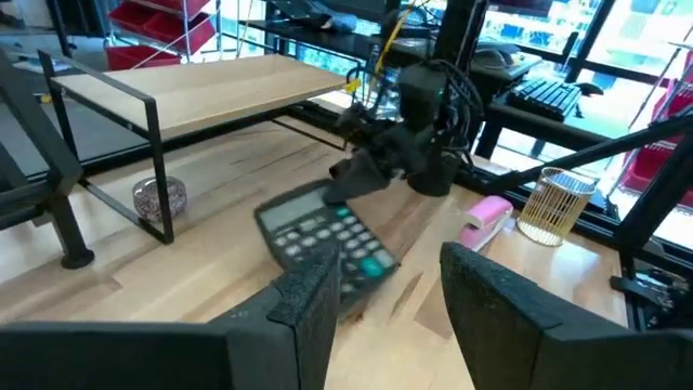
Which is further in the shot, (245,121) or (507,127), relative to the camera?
(507,127)

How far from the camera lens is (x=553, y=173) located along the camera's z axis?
0.59m

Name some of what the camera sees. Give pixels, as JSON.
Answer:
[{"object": "dark grey calculator", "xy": [326, 238]}]

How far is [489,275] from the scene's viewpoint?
0.261 ft

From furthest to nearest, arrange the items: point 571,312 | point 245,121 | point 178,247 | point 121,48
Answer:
point 121,48, point 245,121, point 178,247, point 571,312

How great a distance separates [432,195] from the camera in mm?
659

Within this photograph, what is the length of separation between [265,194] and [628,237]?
616mm

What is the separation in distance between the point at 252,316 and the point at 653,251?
0.73 meters

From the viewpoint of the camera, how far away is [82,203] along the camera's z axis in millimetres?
478

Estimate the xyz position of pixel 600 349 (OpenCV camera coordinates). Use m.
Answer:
(0.033, 0.020, 0.046)

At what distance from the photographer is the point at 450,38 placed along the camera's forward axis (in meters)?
0.50

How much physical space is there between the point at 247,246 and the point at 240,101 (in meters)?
0.20

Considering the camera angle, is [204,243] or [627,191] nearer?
[204,243]

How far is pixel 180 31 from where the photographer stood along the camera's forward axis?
3.33 meters

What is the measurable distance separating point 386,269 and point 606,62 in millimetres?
3416

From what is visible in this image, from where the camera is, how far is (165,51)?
10.854 ft

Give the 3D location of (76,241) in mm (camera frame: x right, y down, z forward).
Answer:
(-296, 46, 376)

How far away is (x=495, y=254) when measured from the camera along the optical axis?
0.54 m
